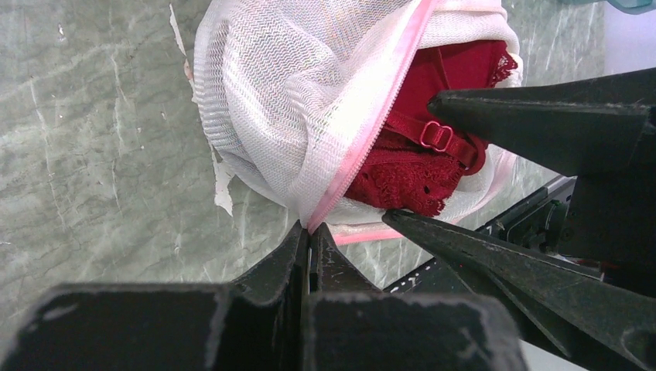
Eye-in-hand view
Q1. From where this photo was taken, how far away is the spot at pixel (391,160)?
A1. ~13.6 cm.

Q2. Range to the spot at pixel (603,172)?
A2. ~13.4 cm.

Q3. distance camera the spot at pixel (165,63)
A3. ~17.0 cm.

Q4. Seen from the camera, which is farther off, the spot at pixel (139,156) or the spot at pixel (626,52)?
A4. The spot at pixel (626,52).

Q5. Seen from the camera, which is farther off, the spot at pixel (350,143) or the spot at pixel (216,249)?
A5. The spot at pixel (216,249).

